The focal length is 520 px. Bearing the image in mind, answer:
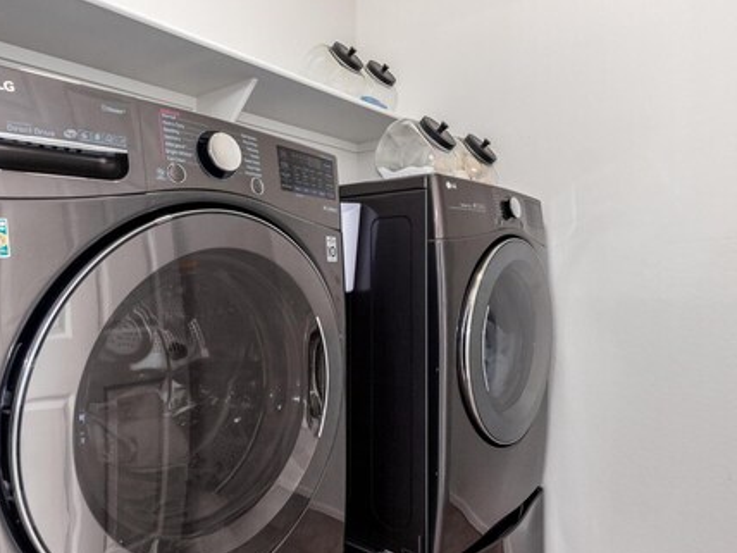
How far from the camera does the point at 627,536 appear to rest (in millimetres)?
1519

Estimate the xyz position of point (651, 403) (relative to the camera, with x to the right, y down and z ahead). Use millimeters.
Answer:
(853, 383, 1477)

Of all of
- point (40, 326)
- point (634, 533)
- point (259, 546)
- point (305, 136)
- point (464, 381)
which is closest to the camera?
point (40, 326)

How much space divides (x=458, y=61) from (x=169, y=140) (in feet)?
4.56

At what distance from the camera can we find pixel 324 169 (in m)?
1.09

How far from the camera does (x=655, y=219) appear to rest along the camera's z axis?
147 centimetres

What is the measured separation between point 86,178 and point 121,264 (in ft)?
0.41

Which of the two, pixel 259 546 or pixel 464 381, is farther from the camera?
pixel 464 381

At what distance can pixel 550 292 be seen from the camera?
1.65 meters

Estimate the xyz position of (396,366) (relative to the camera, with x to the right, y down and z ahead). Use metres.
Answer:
(0.08, 0.22, 1.29)

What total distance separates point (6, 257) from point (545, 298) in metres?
1.34

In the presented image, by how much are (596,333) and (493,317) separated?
1.37 feet

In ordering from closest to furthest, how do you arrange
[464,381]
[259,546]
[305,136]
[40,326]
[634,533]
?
[40,326] → [259,546] → [464,381] → [634,533] → [305,136]

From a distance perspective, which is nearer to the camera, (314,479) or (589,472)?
(314,479)

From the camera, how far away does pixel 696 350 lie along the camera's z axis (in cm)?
140

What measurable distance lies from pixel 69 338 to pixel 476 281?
34.8 inches

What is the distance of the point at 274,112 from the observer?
1.79 m

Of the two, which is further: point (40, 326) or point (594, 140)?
point (594, 140)

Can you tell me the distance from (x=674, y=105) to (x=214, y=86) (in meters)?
1.36

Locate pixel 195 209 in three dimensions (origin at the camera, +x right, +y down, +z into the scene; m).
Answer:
(-0.27, -0.11, 0.84)

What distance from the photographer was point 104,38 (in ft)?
4.19

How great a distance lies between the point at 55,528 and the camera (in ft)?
2.26

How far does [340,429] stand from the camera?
1082 mm
